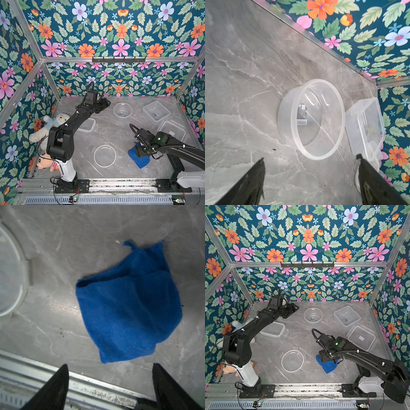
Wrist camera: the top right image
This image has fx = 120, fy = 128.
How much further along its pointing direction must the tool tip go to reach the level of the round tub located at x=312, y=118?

22 centimeters.

